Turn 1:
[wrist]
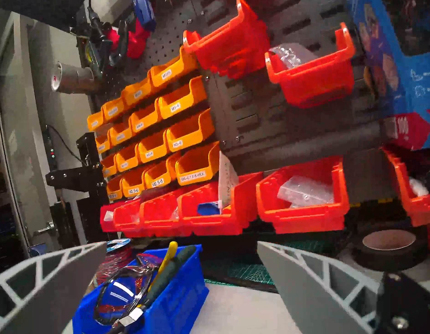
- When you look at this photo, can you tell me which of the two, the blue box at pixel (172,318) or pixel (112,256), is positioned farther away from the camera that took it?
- Pixel (112,256), by depth.
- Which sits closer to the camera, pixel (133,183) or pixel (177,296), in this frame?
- I'd say pixel (177,296).
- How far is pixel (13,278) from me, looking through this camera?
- Looks like 5.3 cm.
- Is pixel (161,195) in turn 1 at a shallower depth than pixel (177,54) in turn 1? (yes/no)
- Yes
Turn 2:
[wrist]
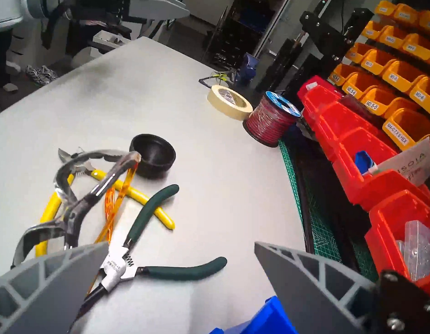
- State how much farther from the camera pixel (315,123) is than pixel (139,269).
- Looks like 28.3 cm.
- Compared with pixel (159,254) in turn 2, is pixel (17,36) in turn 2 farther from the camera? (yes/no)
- Yes
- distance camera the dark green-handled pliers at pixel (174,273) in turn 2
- It's 18.5 cm away.
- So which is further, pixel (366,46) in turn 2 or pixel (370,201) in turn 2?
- Pixel (366,46) in turn 2 is more distant.
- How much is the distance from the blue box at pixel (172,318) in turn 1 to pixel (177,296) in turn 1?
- 2.5 cm or so.
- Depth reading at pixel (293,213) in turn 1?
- It's 27.1 cm away.
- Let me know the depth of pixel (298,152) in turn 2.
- 55.9 cm.
